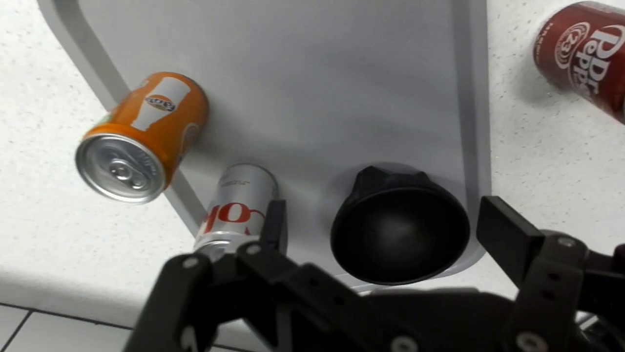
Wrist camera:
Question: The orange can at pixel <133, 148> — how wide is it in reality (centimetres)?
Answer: 5.4 centimetres

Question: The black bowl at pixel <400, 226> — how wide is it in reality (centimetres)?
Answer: 11.8 centimetres

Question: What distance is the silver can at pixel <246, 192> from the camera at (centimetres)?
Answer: Roughly 30.5 centimetres from the viewpoint.

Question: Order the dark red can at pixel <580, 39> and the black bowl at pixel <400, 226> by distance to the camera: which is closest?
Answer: the dark red can

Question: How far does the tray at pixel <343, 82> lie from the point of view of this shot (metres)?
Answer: Around 0.298 metres.

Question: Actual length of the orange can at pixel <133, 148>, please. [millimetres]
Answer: I'd guess 112 millimetres.

